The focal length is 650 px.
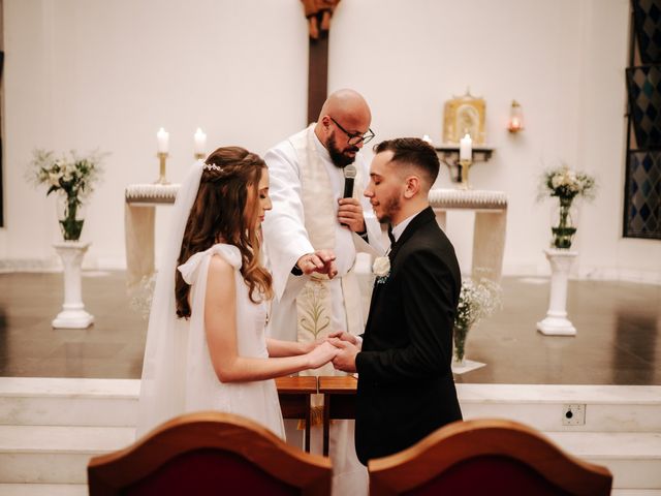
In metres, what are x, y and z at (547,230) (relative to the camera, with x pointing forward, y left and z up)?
(8.96, -3.02, 0.24)

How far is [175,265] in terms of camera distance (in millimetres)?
2182

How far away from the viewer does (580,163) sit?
8.82 m

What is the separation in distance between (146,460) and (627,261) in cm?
881

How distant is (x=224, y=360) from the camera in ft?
6.67

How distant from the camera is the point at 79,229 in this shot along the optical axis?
5.57 meters

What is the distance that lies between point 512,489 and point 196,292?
3.80ft

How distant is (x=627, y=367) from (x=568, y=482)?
12.3ft

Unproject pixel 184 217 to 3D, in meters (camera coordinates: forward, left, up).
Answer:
(2.17, 0.49, 0.10)

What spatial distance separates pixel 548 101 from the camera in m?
8.88

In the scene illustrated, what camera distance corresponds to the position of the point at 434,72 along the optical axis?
28.7 ft

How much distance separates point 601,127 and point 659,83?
0.87 metres

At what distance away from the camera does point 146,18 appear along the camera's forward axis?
8562 millimetres

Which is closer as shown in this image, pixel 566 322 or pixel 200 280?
pixel 200 280

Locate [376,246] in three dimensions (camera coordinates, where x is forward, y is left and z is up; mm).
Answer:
(3572, -255, 9)

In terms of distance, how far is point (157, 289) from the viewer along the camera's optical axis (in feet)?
7.22

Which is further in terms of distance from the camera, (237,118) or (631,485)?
(237,118)

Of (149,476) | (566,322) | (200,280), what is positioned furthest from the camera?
(566,322)

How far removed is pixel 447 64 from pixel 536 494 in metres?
8.18

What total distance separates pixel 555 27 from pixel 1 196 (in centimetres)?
778

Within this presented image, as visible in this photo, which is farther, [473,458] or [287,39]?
[287,39]

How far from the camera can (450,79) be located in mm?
8766

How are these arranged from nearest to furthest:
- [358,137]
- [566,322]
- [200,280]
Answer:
[200,280], [358,137], [566,322]
